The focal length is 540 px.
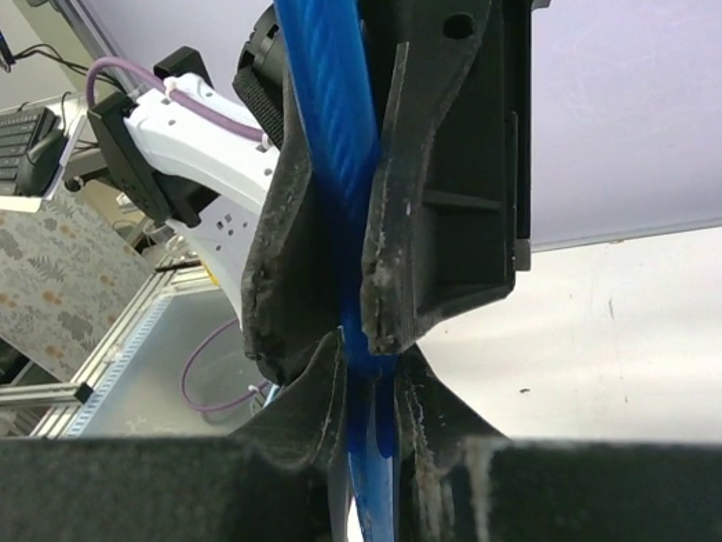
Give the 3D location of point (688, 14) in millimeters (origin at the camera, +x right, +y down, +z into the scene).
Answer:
(364, -285, 585)

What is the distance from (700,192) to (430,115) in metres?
0.768

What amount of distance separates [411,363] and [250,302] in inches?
1.73

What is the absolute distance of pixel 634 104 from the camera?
664 millimetres

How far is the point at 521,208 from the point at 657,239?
64.5 centimetres

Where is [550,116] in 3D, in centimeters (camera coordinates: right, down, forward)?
(25.0, -20.3, 70.2)

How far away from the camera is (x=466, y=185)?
0.134 m

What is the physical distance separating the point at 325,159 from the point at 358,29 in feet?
0.068

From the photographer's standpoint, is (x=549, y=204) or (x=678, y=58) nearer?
(x=678, y=58)

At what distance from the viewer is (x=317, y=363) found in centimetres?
10.9

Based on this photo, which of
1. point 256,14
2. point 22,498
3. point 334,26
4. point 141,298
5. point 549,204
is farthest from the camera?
point 141,298

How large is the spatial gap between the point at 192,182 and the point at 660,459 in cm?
45.4

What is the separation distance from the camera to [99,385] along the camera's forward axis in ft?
3.087

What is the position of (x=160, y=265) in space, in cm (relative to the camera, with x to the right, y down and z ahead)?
(-44.3, -1.2, 120.4)

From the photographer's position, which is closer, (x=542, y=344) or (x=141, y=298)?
(x=542, y=344)

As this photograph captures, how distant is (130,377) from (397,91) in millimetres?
935

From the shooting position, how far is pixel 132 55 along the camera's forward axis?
0.819 metres

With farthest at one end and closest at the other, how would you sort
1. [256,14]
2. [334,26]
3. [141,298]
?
[141,298] > [256,14] > [334,26]

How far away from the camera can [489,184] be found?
134 mm

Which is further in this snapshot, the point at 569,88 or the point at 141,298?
the point at 141,298

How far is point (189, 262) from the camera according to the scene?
1.158m

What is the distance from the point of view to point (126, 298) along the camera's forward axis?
2472 mm

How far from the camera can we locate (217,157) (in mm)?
339
